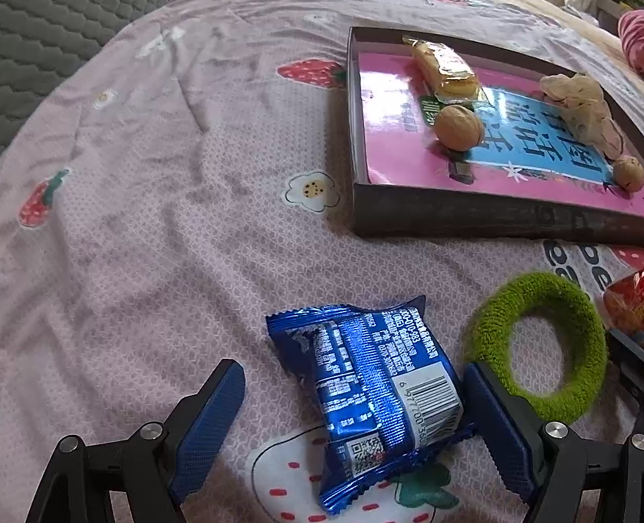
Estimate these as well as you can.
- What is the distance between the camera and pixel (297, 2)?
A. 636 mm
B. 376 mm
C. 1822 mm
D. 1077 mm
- B
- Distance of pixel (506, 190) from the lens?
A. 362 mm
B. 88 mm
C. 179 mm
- C
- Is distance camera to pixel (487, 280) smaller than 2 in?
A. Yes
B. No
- B
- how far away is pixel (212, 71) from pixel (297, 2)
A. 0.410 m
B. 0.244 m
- B
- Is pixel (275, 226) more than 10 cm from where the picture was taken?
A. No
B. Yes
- B
